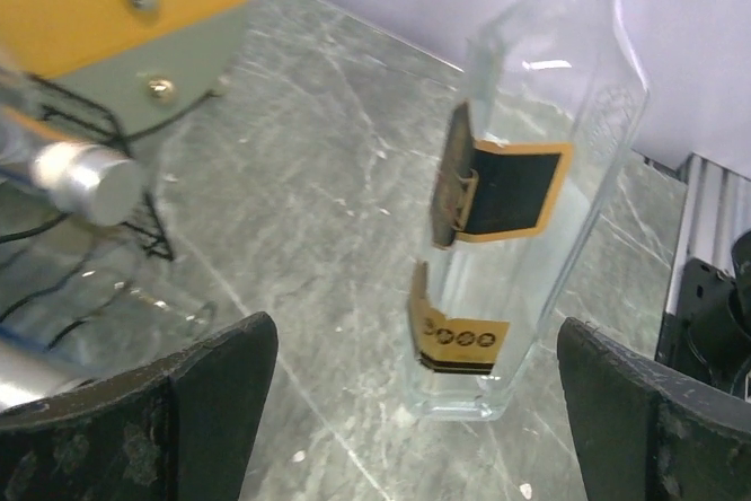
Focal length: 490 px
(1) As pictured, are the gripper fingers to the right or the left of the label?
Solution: Left
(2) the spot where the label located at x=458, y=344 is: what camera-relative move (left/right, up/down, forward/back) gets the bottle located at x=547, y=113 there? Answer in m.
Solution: 0.031 metres left, 0.095 metres down, 0.050 metres forward
